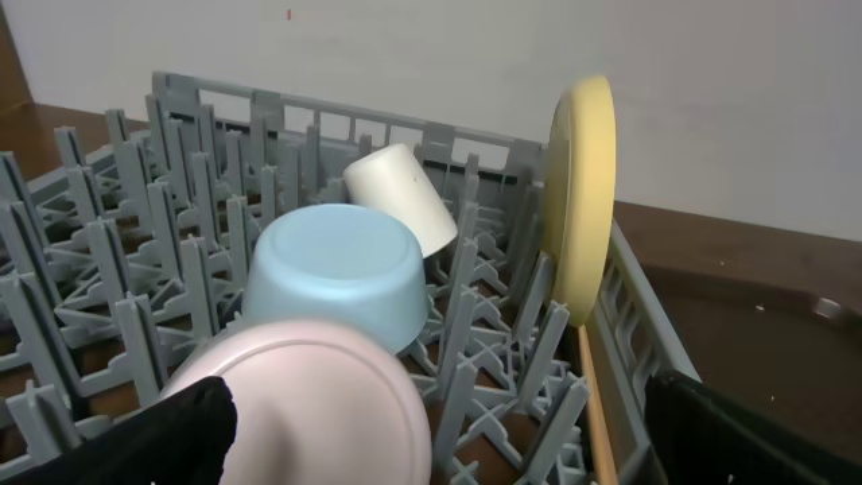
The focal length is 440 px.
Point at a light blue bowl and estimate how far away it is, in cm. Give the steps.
Position in the image: (337, 271)
Opposite edges: (253, 254), (425, 289)
Size in the image = sqrt((425 - 253)**2 + (289 - 254)**2) = 176 px
Real size ~ 10.2 cm
Distance from the camera = focal length * real size / size in the image = 440 * 10.2 / 176 = 25.5 cm
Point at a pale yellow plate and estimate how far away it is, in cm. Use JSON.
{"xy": [582, 146], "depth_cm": 25.3}
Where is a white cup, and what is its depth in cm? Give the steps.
Position in the image: (391, 187)
Opposite edges: (368, 154), (430, 254)
Size in the image = sqrt((430 - 368)**2 + (254 - 154)**2) = 118 px
Real size ~ 9.1 cm
Distance from the camera = focal length * real size / size in the image = 440 * 9.1 / 118 = 33.9 cm
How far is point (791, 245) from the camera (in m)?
0.593
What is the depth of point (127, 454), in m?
0.066
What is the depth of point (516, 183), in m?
0.498
